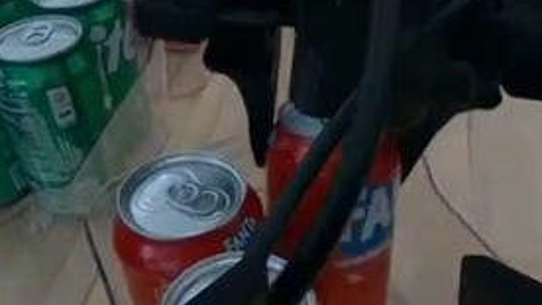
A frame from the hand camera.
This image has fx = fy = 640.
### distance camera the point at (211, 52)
About 0.266 meters.

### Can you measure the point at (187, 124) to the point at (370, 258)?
About 0.262 meters.

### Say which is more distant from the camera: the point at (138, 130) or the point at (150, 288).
The point at (138, 130).

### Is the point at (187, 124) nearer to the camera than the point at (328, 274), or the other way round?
The point at (328, 274).

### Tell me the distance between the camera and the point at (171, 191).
About 0.245 meters.

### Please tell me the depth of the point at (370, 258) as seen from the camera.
About 0.302 meters.

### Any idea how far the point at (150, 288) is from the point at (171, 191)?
About 0.037 meters.

